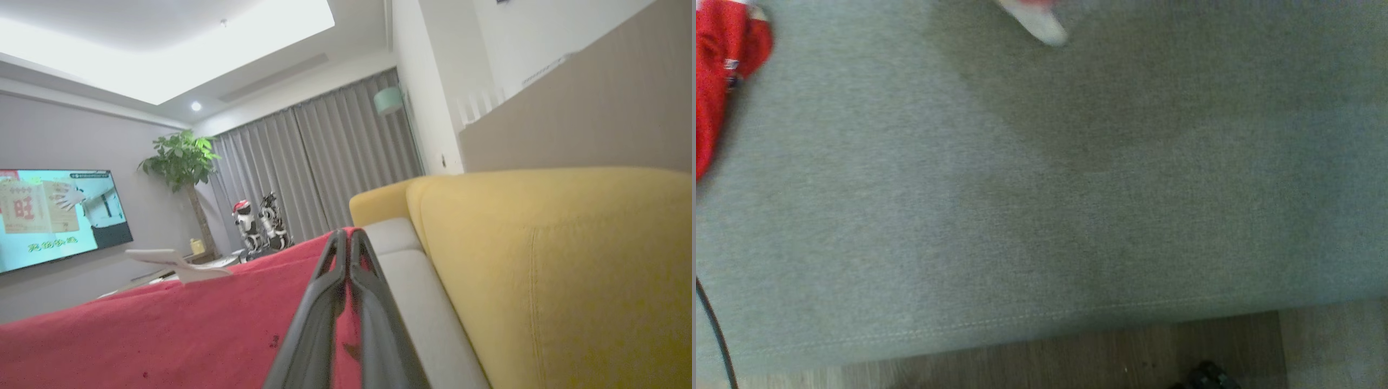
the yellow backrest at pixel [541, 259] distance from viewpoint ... 31 centimetres
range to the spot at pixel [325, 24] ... 253 centimetres
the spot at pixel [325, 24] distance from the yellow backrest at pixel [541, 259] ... 295 centimetres
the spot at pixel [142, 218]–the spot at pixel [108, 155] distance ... 68 centimetres
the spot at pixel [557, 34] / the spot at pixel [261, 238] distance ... 344 centimetres
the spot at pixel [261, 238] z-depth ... 362 centimetres
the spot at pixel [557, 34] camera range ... 88 centimetres
